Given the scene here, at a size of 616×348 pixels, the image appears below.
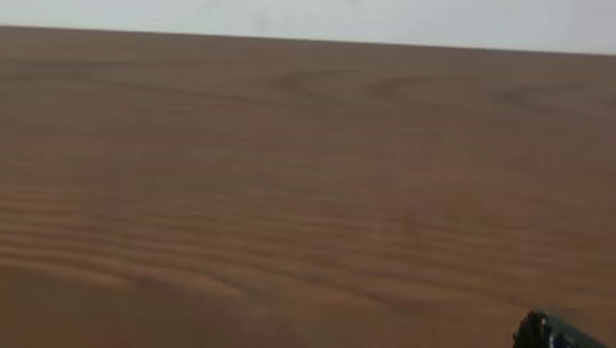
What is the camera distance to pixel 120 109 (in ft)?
1.564

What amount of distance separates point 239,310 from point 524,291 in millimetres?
155

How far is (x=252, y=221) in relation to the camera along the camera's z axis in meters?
0.374

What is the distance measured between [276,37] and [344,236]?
0.307 metres

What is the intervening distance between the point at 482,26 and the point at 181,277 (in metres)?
0.417

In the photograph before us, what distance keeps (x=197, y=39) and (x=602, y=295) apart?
42.8cm

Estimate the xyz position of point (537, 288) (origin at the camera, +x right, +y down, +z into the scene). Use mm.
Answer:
(125, 62, 343)

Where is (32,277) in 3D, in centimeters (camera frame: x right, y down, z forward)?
(-15.2, 5.7, 32.1)

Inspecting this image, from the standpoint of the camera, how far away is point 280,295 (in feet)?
1.067

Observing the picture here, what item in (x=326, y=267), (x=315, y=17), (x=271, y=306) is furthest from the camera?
(x=315, y=17)

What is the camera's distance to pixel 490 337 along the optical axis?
313 mm

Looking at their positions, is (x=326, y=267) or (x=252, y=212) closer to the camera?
(x=326, y=267)

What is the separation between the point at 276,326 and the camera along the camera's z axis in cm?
30.8

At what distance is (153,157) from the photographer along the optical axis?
42.4 centimetres

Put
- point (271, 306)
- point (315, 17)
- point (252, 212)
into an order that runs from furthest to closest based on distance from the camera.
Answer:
point (315, 17) → point (252, 212) → point (271, 306)

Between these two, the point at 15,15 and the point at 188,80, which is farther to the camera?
the point at 15,15

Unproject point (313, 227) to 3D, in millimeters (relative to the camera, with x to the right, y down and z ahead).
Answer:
(3, 32, 372)

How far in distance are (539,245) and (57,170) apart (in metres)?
0.317

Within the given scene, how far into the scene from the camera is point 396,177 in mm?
420

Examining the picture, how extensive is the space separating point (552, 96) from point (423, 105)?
0.118 m

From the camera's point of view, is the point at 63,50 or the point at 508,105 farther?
the point at 63,50

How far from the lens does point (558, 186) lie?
1.391ft

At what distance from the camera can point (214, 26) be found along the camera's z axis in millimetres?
607
